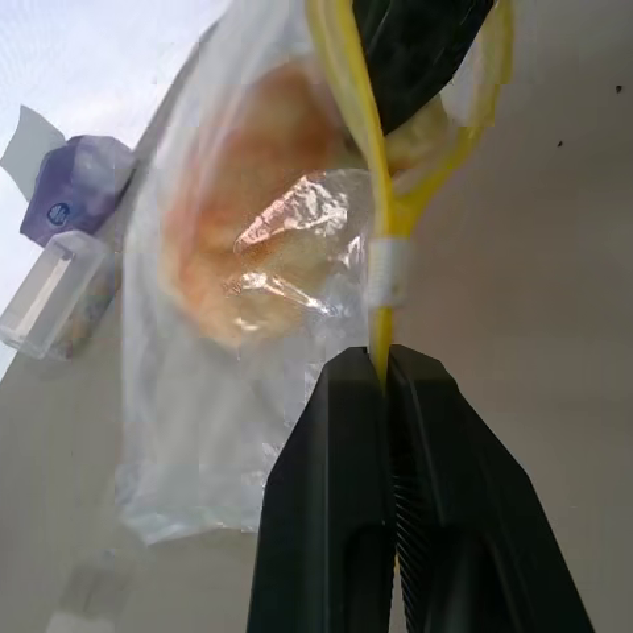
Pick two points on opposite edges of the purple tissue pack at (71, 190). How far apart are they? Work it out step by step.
True size ≈ 9.5 cm
Edges: (37, 179), (116, 205)
Apparent size = sqrt((116 - 37)^2 + (205 - 179)^2) = 83 px
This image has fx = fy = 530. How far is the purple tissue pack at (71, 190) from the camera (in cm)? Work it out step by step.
Depth = focal length * true size / apparent size = 530 * 9.5 / 83 = 60.7 cm
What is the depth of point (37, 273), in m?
0.480
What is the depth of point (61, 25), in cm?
77.8
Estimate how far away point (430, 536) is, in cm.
6.2
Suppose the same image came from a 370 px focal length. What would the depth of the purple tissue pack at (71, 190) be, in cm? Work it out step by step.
Depth = focal length * true size / apparent size = 370 * 9.5 / 83 = 42.3 cm
